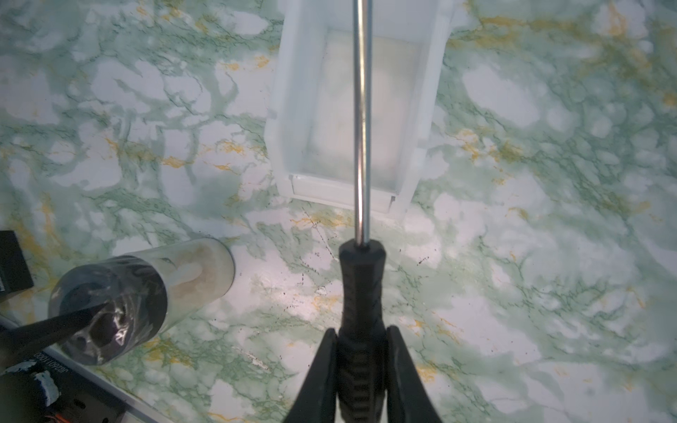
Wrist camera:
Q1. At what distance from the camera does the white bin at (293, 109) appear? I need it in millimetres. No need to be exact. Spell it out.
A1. one hundred ninety-nine millimetres

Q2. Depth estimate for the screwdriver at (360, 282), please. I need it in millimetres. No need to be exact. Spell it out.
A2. seventy-five millimetres

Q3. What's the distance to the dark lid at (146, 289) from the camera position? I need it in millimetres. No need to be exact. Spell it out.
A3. one hundred fifty-nine millimetres

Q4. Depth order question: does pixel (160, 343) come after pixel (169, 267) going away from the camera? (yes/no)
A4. yes

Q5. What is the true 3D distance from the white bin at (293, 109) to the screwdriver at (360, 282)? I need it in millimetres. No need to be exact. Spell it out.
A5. one hundred sixty-seven millimetres

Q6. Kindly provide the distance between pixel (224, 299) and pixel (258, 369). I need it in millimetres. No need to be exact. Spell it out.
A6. eighty-one millimetres

